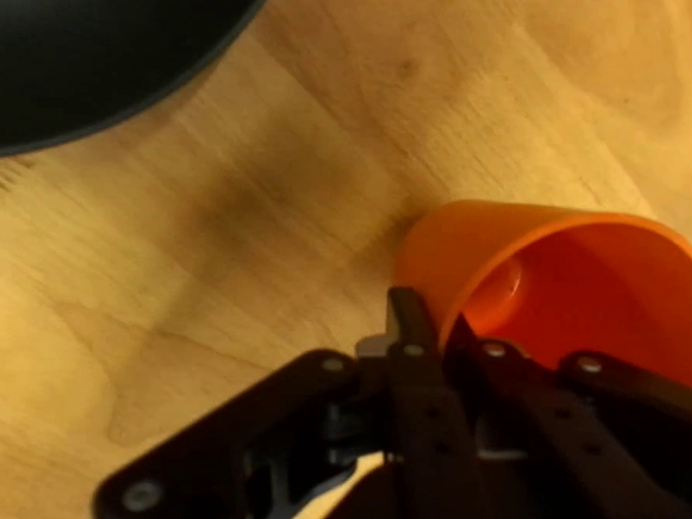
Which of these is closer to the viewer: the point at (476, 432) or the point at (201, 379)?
The point at (476, 432)
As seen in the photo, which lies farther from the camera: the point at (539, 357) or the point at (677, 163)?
The point at (677, 163)
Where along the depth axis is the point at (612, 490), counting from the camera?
7.8 cm
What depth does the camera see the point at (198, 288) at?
21.2 cm
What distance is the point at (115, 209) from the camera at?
19.3 cm
